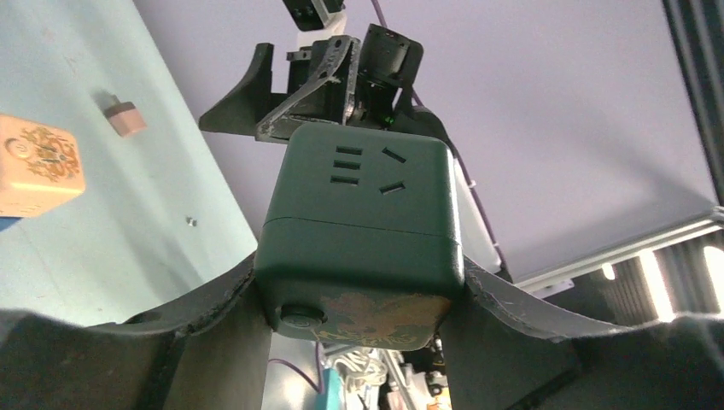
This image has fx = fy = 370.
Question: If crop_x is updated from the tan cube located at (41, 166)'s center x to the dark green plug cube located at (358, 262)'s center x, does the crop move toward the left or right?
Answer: right

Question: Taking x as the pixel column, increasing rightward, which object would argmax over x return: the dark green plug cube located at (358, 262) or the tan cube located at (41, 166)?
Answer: the dark green plug cube

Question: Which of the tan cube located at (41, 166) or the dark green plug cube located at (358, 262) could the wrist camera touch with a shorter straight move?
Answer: the dark green plug cube

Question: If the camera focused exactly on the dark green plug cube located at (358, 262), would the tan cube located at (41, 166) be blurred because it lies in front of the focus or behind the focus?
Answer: behind the focus

